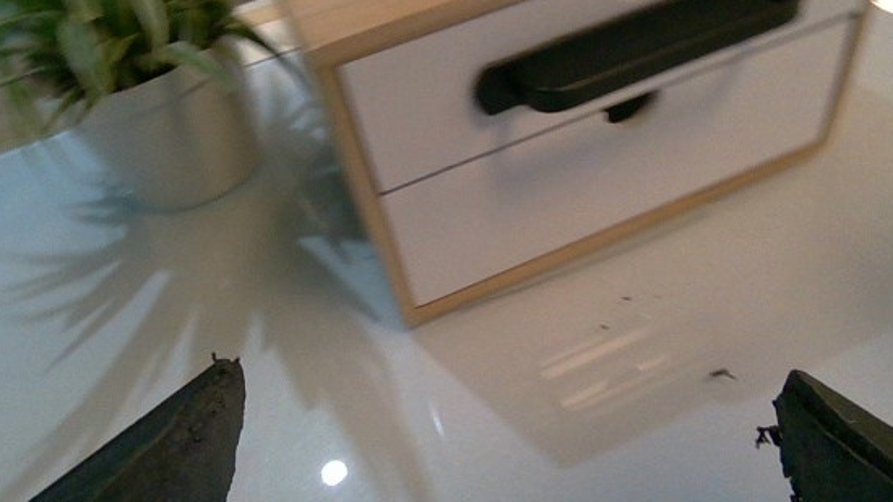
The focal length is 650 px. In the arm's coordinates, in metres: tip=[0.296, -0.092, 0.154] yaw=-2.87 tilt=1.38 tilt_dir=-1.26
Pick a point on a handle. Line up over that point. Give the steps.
Handle: pixel (611, 56)
Spot straight below the gripper: below the image
Error right in the image: about 0.060 m
Error up in the image: about 0.246 m
Image right, in the arm's axes = (cos(yaw), sin(yaw)) = (cos(-2.87), sin(-2.87)) = (-0.963, -0.268)
Image up, in the arm's axes = (-sin(yaw), cos(yaw)) = (0.268, -0.963)
Move = error right * image right + error up * image up = 0.060 * (-0.963, -0.268) + 0.246 * (0.268, -0.963) = (0.008, -0.253) m
New position = tip + move = (0.296, -0.092) + (0.008, -0.253) = (0.304, -0.345) m
Distance to move = sqrt(0.008^2 + (-0.253)^2) = 0.253 m
Already lined up (within 0.02 m)? 0.253 >= 0.02, so no
